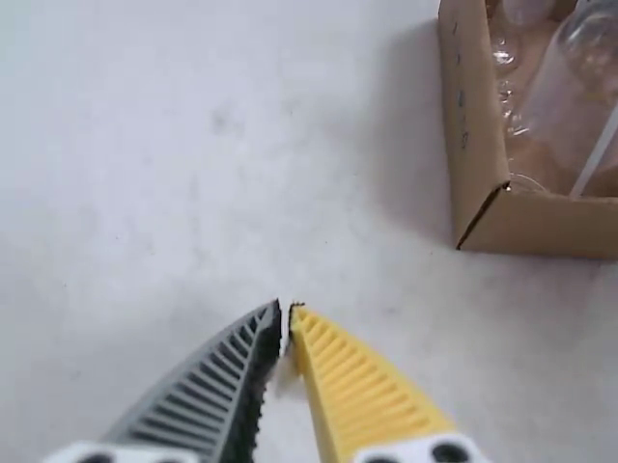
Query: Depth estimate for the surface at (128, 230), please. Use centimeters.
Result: 19.2 centimeters
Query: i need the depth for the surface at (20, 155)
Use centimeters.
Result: 21.2 centimeters
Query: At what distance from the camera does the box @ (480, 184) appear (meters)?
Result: 0.156 meters
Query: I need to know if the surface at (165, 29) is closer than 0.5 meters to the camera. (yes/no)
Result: yes
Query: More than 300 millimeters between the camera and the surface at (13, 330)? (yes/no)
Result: no
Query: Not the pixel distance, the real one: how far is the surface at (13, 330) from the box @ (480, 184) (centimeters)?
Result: 18.9 centimeters
